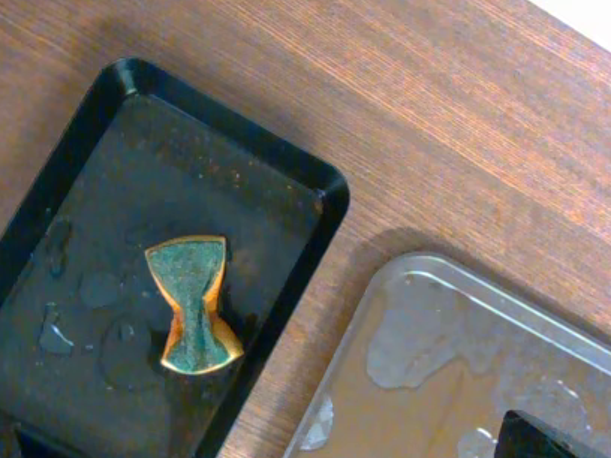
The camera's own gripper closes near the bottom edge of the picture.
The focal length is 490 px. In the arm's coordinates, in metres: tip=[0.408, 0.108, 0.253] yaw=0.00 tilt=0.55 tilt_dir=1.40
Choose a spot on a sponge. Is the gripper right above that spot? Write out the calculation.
Sponge: pixel (189, 259)
Spot straight below the gripper: (223, 348)
Error right in the picture ≈ -0.024 m
Error up in the picture ≈ 0.059 m
Picture right, in the arm's axes = (cos(yaw), sin(yaw)) = (cos(0.00), sin(0.00)) = (1.000, 0.000)
Picture up, in the arm's axes = (-sin(yaw), cos(yaw)) = (0.000, 1.000)
Move = error right × picture right + error up × picture up = -0.024 × (1.000, 0.000) + 0.059 × (0.000, 1.000) = (-0.024, 0.059) m
New position = tip + move = (0.408, 0.108) + (-0.024, 0.059) = (0.384, 0.167) m
Distance to move = √((-0.024)² + 0.059²) = 0.064 m
Lined up (within 0.02 m)? 0.064 ≥ 0.02, so no
